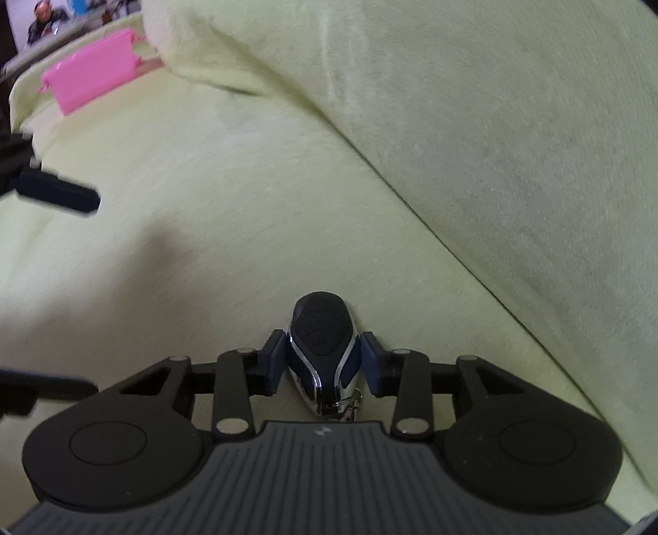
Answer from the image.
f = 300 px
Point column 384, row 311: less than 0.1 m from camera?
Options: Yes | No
No
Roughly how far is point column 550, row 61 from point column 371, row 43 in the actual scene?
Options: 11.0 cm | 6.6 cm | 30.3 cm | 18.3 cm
11.0 cm
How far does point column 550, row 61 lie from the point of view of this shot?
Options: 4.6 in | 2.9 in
2.9 in
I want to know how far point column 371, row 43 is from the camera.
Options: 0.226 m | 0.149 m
0.149 m
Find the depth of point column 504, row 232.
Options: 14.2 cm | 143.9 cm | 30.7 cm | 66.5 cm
14.2 cm
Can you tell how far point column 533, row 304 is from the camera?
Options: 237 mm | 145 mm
145 mm
